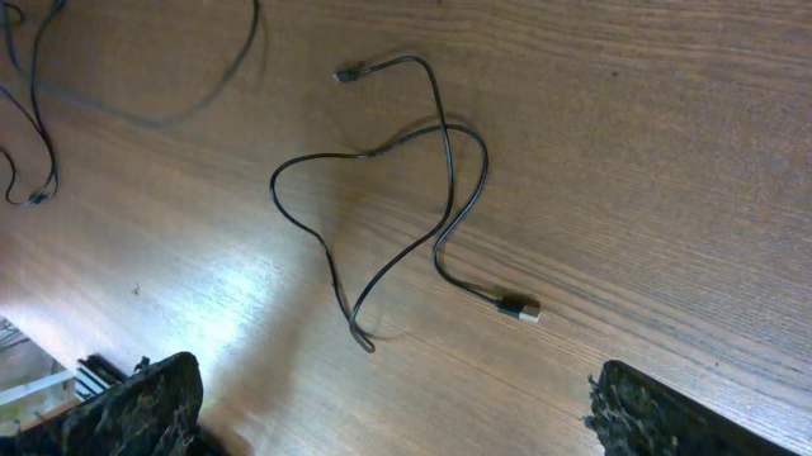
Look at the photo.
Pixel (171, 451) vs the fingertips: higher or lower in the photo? lower
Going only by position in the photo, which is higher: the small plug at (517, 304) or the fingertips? the small plug at (517, 304)
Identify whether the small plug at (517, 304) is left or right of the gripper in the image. right
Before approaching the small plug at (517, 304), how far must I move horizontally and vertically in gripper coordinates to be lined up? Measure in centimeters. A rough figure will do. right by 8 cm, then down by 11 cm
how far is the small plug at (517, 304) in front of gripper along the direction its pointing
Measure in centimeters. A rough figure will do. 18 cm
